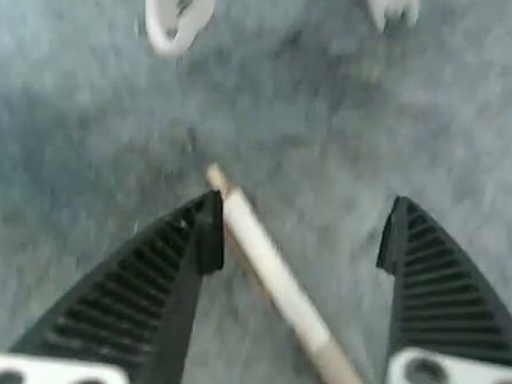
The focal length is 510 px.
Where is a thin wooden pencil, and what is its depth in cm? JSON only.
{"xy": [274, 276], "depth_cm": 19.8}
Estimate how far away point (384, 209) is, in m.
0.214
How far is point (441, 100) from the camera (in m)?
0.233
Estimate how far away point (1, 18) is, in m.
0.212
